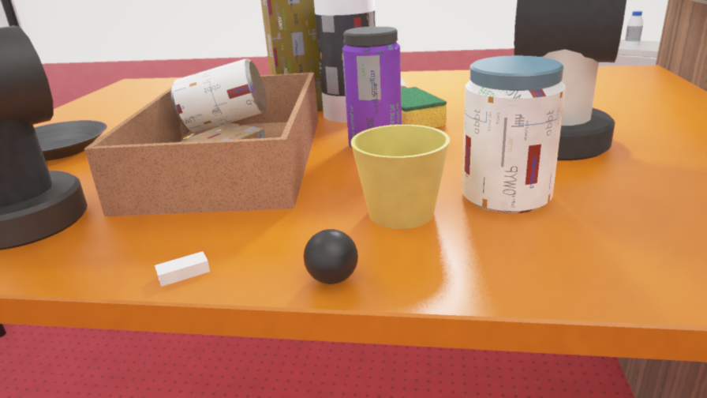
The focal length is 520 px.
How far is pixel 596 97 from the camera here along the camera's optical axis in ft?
2.733

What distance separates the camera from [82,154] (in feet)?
2.379

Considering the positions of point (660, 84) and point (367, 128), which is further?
point (660, 84)

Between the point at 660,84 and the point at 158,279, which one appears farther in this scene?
the point at 660,84

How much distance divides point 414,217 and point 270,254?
0.442ft

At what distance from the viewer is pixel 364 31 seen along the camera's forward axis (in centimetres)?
61.5

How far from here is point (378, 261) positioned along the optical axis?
43.3 cm

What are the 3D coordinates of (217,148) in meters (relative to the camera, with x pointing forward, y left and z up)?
(0.506, 0.133, 0.050)

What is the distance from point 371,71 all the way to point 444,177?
152mm

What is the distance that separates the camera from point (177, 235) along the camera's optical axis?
1.622ft

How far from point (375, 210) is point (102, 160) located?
276 mm

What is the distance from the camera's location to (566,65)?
0.582 m

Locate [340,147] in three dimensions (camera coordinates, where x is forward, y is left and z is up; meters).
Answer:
(0.691, 0.017, 0.069)

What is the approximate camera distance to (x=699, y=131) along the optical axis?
0.667 metres

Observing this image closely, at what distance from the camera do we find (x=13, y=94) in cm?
46.3

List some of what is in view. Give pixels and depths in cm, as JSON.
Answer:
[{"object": "jar", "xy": [512, 132], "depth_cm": 45.6}, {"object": "cup", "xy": [401, 178], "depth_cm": 44.9}, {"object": "plate", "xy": [68, 137], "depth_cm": 78.3}, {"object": "can", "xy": [219, 95], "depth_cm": 67.2}]

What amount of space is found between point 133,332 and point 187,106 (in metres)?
0.944
